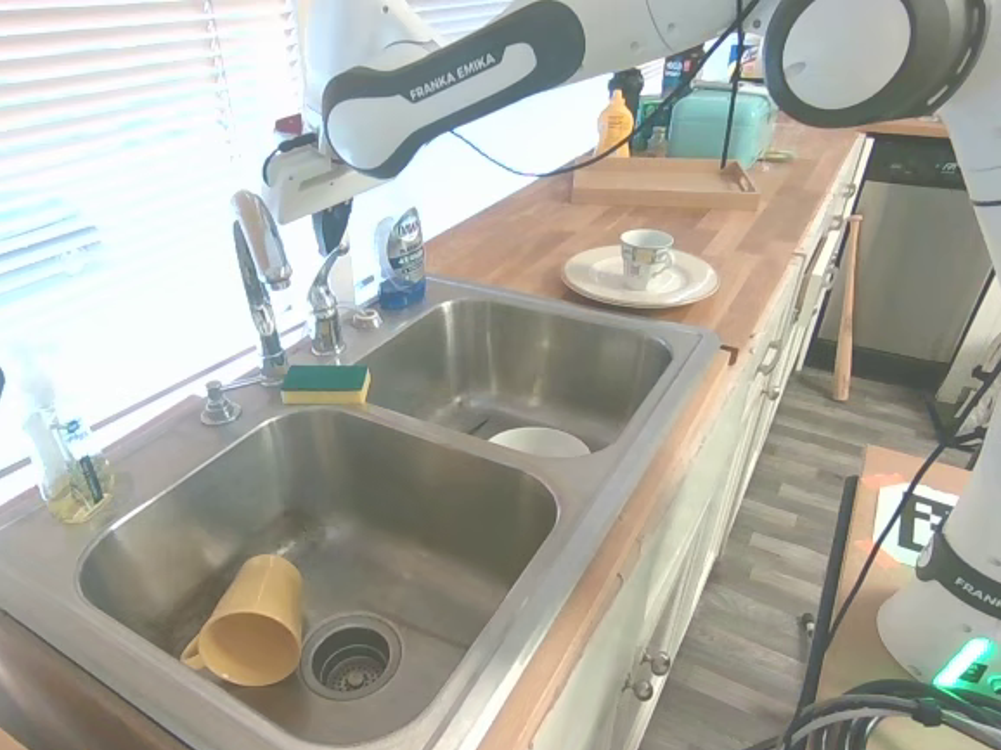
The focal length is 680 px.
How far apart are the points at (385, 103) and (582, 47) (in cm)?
17.4
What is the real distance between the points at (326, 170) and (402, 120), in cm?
21.0
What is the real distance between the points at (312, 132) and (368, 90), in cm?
17.1
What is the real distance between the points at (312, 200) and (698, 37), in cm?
44.7
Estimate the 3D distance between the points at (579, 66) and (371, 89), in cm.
18.0
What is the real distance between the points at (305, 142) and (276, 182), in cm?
5.4
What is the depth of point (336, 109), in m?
0.620
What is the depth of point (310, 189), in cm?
78.8
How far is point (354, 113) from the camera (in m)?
0.612
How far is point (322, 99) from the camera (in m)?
0.719
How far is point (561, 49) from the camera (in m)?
0.534
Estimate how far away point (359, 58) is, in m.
0.679
